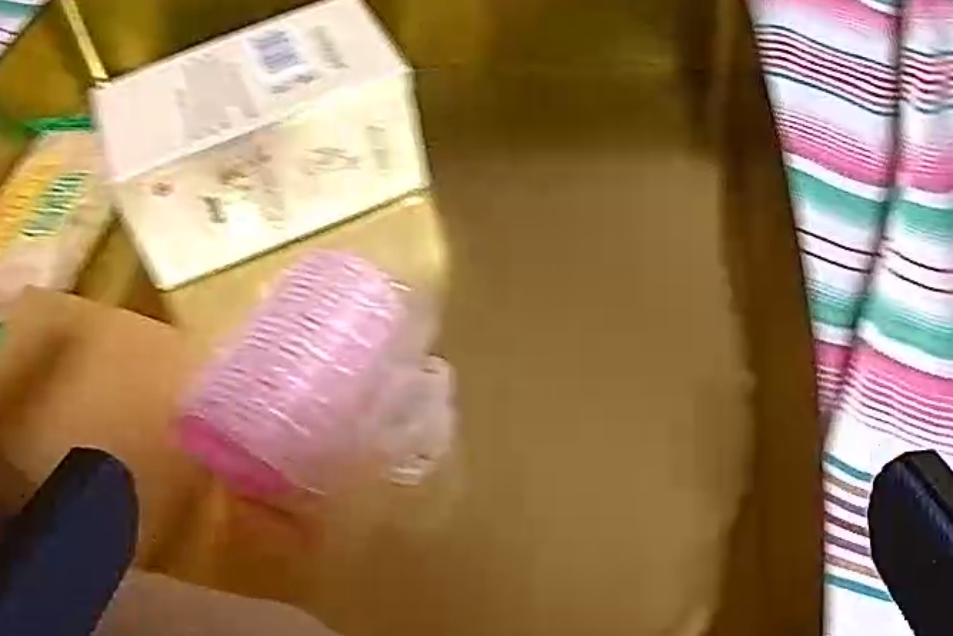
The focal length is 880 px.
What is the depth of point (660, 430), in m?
0.227
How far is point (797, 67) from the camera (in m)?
0.322
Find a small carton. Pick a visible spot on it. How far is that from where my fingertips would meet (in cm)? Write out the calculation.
Where the fingertips would meet: at (507, 437), depth: about 12.9 cm
Small carton: at (270, 132), depth: about 25.3 cm
Ahead = object depth - fingertip depth = 25.3 - 12.9 = 12.4 cm
Right of the fingertips: about -6.9 cm
Down from the fingertips: about -5.5 cm
Total distance = sqrt(ahead^2 + right^2 + down^2) = sqrt(12.4^2 + (-6.9)^2 + (-5.5)^2) = 15.2 cm
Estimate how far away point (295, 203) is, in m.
0.275
